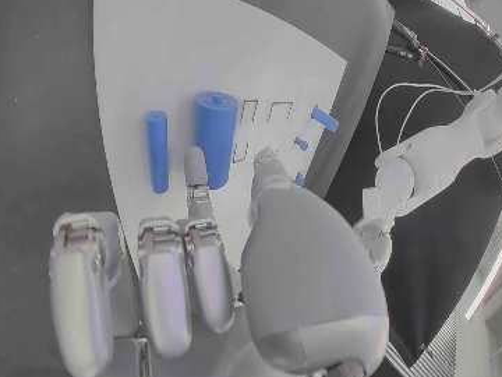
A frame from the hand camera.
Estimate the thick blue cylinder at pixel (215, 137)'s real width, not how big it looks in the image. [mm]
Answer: approximately 28 millimetres
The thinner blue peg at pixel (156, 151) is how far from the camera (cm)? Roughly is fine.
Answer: approximately 12 centimetres
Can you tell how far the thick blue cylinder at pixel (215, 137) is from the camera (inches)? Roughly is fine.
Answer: approximately 5 inches
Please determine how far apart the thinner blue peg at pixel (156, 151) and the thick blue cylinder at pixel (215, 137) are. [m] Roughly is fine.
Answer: approximately 0.04 metres
